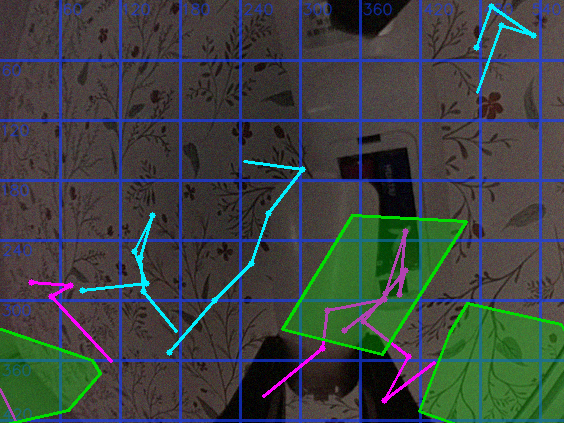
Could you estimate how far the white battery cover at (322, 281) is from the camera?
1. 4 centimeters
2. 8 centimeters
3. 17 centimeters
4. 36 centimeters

2. 8 centimeters

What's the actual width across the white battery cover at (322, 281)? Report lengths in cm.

3 centimeters

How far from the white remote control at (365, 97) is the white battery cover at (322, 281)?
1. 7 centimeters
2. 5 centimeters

2. 5 centimeters

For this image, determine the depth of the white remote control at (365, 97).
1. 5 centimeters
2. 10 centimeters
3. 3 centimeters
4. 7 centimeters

2. 10 centimeters

